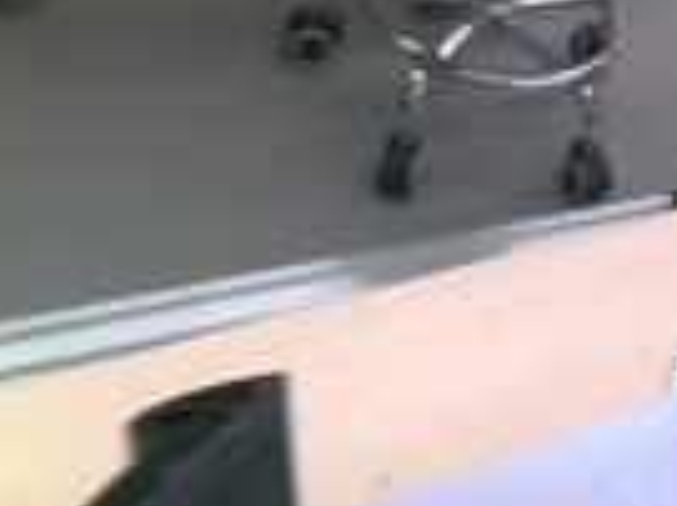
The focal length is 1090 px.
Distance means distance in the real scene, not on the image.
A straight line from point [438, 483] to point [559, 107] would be 1.2 m long.
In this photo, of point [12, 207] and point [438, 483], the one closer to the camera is point [438, 483].
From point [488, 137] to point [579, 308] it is 1.0 m.
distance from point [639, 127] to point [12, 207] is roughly 0.7 m
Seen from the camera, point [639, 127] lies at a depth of 1.4 m.
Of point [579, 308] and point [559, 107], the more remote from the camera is point [559, 107].
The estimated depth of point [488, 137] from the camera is 1.3 m.
